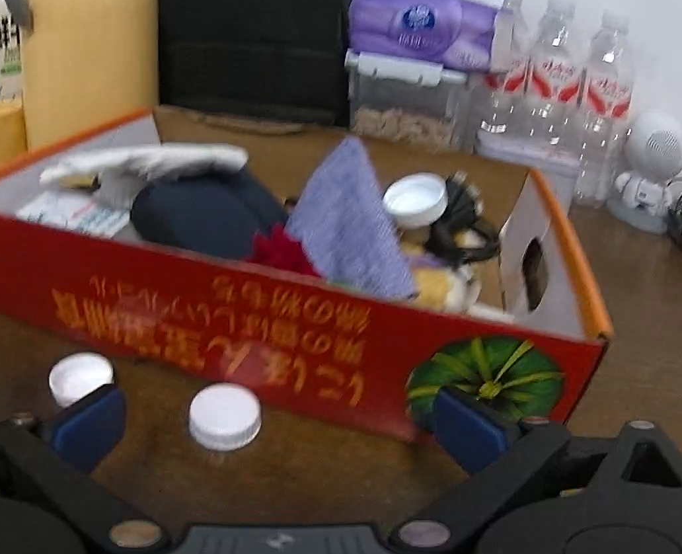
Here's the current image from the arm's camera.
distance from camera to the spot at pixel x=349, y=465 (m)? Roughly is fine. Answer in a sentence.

The distance between the lens and the spot at pixel x=349, y=465 is 0.19 m.

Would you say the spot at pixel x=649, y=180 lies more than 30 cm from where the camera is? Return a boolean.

True

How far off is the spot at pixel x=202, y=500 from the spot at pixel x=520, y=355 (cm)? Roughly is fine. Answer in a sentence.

distance from the spot at pixel x=520, y=355 to the spot at pixel x=202, y=500 is roughly 12 cm

